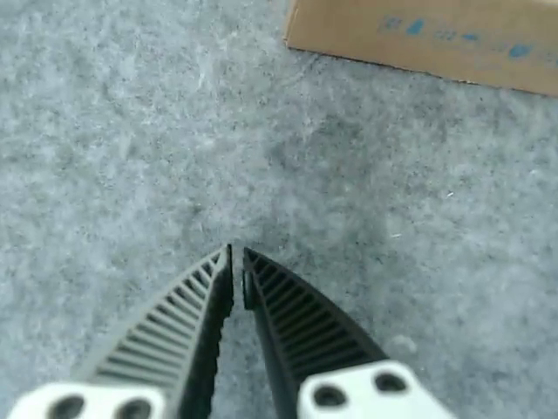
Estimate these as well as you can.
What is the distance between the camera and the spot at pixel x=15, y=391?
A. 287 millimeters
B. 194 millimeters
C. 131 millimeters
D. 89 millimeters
C
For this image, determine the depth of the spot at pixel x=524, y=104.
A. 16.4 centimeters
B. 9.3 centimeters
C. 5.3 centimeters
A
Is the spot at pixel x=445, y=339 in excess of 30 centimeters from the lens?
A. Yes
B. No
B
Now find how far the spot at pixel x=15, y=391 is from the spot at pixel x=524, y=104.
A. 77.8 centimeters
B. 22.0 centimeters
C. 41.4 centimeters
B
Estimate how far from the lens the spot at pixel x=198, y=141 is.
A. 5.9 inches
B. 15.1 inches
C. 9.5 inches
A
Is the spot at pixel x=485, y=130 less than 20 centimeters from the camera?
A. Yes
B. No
A
